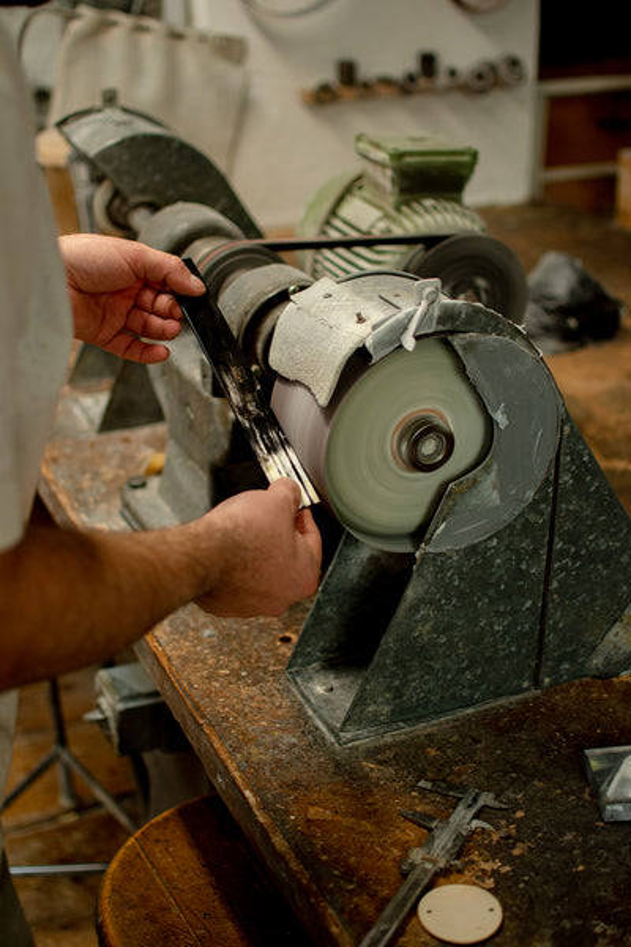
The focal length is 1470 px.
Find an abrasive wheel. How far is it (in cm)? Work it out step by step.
Pixel: (388, 439)
Edges: (319, 491), (467, 381)
Apparent size = √((467 − 319)² + (491 − 381)²) = 184 px
Physical size ≈ 14.6 cm
Depth = focal length × physical size ÷ apparent size = 1470 × 14.6 ÷ 184 = 116.6 cm
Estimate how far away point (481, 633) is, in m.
1.219
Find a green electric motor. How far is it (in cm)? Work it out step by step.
Pixel: (414, 210)
Edges: (327, 182), (526, 280)
Apparent size = √((526 − 327)² + (280 − 182)²) = 222 px
Physical size ≈ 26.0 cm
Depth = focal length × physical size ÷ apparent size = 1470 × 26.0 ÷ 222 = 172.2 cm
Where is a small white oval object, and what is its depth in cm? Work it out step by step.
Pixel: (459, 913)
Edges: (418, 909), (502, 917)
Apparent size = √((502 − 418)² + (917 − 909)²) = 84 px
Physical size ≈ 6.0 cm
Depth = focal length × physical size ÷ apparent size = 1470 × 6.0 ÷ 84 = 105.0 cm
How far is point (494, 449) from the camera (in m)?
1.161
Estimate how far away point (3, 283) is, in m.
0.898
